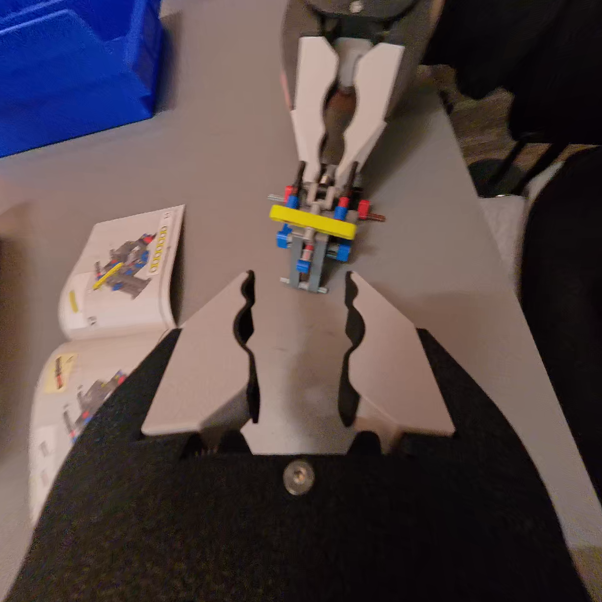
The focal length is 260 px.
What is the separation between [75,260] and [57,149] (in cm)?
18.3

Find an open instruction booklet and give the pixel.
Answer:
(121,276)

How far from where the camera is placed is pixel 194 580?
3.8 cm

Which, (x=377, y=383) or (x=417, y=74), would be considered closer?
(x=377, y=383)

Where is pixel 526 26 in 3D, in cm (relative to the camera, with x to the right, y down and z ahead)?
(17.5, -21.3, 19.9)

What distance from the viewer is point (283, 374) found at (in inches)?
7.74

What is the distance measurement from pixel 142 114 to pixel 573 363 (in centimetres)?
47.7

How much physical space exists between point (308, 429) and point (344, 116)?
0.977ft

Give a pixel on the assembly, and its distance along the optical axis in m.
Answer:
(311, 233), 0.166 m

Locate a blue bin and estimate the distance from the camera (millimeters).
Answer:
(71, 68), 256 millimeters

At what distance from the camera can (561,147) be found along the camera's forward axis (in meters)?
0.53

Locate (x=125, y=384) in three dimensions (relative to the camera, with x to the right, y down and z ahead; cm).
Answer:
(-5.0, 2.4, 7.3)

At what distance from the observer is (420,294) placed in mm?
198

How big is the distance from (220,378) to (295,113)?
18.5 centimetres

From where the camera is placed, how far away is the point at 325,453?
17.5 cm

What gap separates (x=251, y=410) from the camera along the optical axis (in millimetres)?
74

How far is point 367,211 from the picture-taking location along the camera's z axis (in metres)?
0.21

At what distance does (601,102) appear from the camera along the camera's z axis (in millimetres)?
209

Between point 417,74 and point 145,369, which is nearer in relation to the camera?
point 145,369

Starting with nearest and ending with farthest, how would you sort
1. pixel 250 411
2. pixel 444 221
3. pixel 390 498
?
pixel 390 498, pixel 250 411, pixel 444 221
